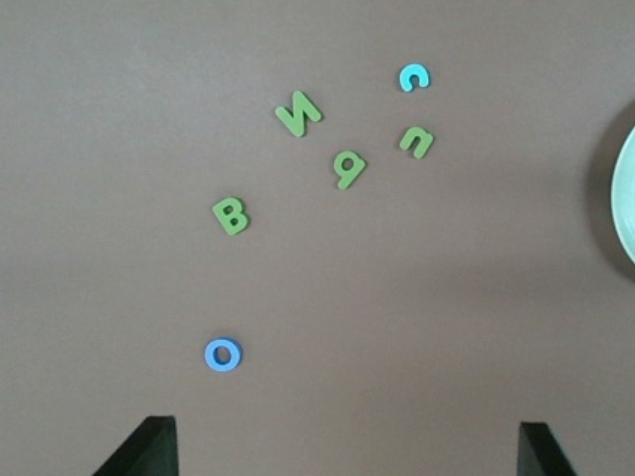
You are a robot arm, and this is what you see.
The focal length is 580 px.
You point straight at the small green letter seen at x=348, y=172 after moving 2cm to the left and 8cm up.
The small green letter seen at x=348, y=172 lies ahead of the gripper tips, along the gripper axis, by 36cm.
